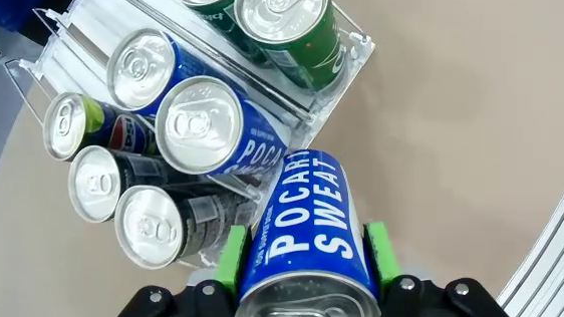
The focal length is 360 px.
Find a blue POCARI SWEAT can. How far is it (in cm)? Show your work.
Position in the image: (213, 130)
Endpoints: (222, 80), (222, 173)
Size in pixels = 173 - 80 = 93 px
Physical size ≈ 4.8 cm
Depth = focal length × physical size / size in pixels = 360 × 4.8 / 93 = 18.6 cm
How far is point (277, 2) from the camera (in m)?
0.187
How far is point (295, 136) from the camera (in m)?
0.314
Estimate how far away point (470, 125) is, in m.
0.294
